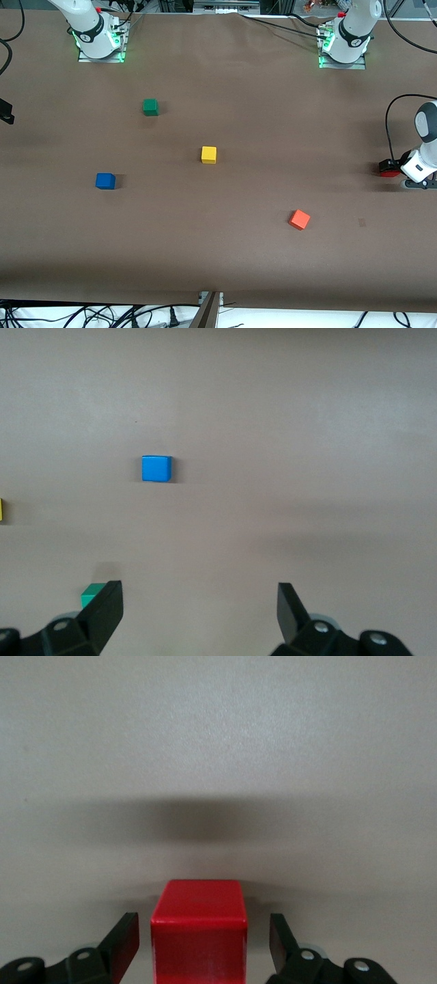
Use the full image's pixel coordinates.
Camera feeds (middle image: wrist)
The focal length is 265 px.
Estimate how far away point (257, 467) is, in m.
0.57
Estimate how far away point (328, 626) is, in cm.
10.3
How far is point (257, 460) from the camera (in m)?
0.56
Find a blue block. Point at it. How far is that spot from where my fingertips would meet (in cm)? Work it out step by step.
Where the fingertips would meet: at (202, 589), depth ≈ 16.4 cm
Blue block: at (156, 468), depth ≈ 51.4 cm
Forward = object depth − fingertip depth = 51.4 − 16.4 = 35.0 cm
Right of the fingertips ≈ -11.3 cm
Down from the fingertips ≈ -10.8 cm
Distance = √(forward² + right² + down²) = √(35.0² + (-11.3)² + (-10.8)²) = 38.3 cm
